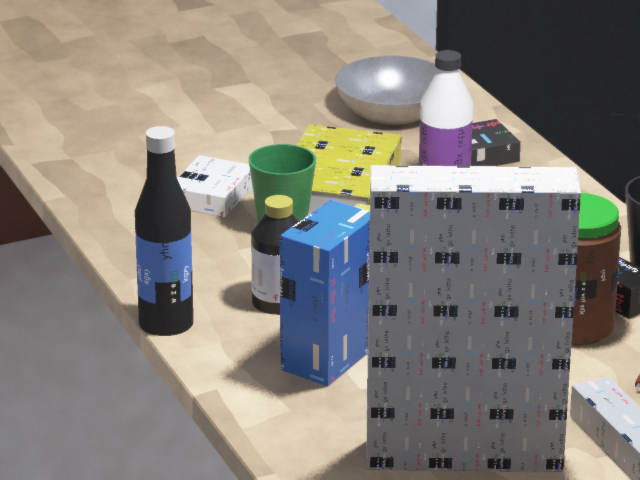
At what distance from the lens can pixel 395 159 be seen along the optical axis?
291.7 cm

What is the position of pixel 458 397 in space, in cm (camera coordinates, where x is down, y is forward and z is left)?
(15.3, 230.9, -13.5)

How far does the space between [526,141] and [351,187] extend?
298mm

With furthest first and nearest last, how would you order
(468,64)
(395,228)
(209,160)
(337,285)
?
(468,64) > (209,160) > (337,285) > (395,228)

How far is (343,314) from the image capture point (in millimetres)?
2473

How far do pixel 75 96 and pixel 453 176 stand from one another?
99.7 cm

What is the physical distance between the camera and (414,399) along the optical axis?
7.582 feet

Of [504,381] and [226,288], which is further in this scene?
[226,288]

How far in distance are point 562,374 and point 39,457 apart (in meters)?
1.365

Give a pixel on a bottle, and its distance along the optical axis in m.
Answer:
(163, 242), 2.521 m

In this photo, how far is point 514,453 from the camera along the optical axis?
7.676 ft

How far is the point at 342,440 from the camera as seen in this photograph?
7.868ft

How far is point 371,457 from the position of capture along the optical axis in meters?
2.344

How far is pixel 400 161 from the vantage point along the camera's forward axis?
2.948 meters

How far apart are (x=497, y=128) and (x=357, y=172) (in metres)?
0.221

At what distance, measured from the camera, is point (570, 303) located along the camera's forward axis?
2.257 meters

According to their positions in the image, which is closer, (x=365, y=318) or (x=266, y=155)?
(x=365, y=318)

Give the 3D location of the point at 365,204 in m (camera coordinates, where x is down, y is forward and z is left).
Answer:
(-0.042, 2.798, -0.054)
